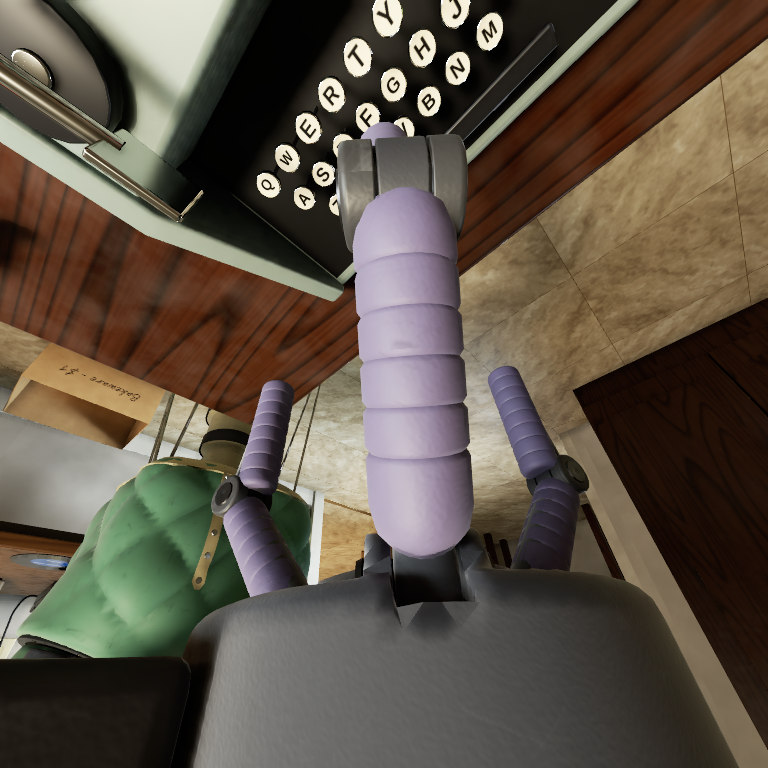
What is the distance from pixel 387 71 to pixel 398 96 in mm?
11

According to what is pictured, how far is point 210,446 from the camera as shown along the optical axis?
0.763m

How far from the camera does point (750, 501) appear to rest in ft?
3.557

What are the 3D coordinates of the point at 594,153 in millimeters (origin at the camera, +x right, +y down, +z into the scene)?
(159, -174, 253)

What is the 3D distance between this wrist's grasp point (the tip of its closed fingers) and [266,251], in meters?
0.156

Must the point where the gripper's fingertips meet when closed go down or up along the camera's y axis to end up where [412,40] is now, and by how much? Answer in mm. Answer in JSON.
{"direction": "up", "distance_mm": 142}

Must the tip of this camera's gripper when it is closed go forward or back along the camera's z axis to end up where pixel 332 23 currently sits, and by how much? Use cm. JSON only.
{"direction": "forward", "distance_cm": 5.2}

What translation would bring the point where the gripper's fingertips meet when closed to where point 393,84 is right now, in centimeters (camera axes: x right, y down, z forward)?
(0.3, -13.1, 4.1)

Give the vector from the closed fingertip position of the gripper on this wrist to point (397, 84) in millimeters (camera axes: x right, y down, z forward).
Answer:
(5, -131, 41)

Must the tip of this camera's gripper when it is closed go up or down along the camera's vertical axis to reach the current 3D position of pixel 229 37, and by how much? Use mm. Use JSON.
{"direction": "up", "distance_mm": 128}

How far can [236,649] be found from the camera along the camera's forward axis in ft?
0.127

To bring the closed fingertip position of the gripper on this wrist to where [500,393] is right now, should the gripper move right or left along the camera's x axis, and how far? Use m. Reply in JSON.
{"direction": "right", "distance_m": 0.046}

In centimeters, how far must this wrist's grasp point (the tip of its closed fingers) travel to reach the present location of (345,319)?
23.9

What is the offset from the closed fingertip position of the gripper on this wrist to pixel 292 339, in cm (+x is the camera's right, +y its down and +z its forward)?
(-10.5, -2.9, 24.7)

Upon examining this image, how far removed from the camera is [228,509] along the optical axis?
11.0cm

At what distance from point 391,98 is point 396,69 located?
1.1cm

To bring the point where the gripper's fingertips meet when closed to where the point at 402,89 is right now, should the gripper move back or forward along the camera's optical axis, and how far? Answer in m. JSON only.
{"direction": "forward", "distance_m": 0.042}

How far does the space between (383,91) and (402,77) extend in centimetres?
1.1

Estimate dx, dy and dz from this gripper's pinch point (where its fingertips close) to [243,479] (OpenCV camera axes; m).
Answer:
(-0.050, 0.054, -0.014)

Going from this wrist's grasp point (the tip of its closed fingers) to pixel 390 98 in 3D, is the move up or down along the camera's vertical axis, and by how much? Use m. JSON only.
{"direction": "up", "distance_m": 0.128}
